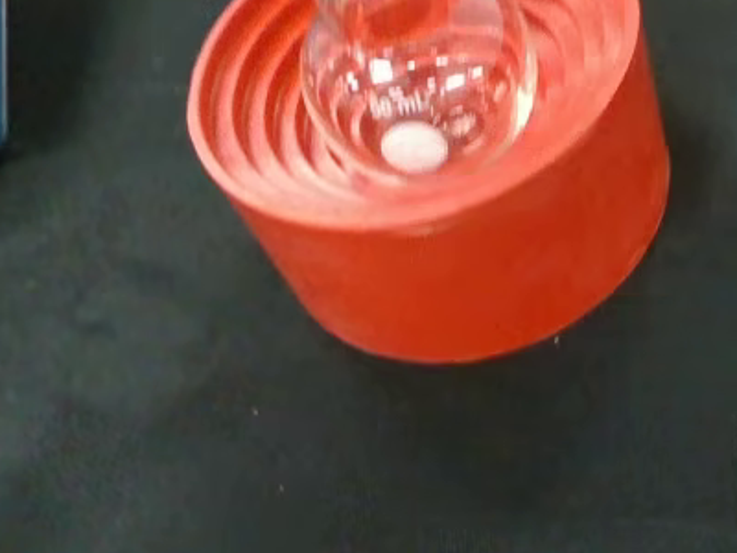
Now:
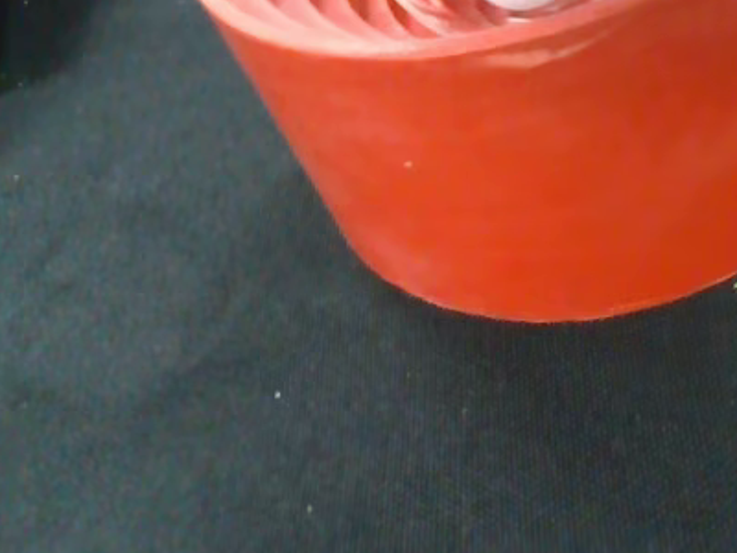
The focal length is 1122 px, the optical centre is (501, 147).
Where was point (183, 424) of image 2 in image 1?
[191, 432]
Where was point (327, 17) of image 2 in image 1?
[286, 168]
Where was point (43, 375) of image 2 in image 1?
[85, 395]
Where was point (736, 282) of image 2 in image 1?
[556, 338]
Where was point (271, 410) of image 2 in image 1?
[251, 421]
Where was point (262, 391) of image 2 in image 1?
[244, 408]
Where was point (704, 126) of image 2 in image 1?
[530, 255]
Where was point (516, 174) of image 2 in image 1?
[414, 285]
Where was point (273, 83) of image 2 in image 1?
[256, 222]
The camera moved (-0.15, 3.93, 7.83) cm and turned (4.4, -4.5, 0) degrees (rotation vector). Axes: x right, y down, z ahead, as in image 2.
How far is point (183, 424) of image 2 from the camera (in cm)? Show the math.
Same point in image 1: (191, 432)
Lens distortion: small
With the camera's turn undone = (191, 432) rotated by (-4.4, 4.5, 0) degrees = (278, 520)
Shift in y = 520 − 424 = 96 px
Pixels from centre = 520 − 147 = 373 px
Depth = (focal length × move down − pixels from centre × move ahead) ÷ shift = (1122 × 3.93 − 373 × 7.83) ÷ 96 = (4409.46 − 2920.59) ÷ 96 = 1488.87 ÷ 96 = 15.5 cm
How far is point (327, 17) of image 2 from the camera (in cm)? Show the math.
Same point in image 1: (286, 168)
Lens distortion: small
With the camera's turn undone = (286, 168) rotated by (-4.4, 4.5, 0) degrees = (375, 254)
Shift in y = 254 − 17 = 237 px
Pixels from centre = 254 − 147 = 107 px
Depth = (focal length × move down − pixels from centre × move ahead) ÷ shift = (1122 × 3.93 − 107 × 7.83) ÷ 237 = (4409.46 − 837.81) ÷ 237 = 3571.65 ÷ 237 = 15.1 cm
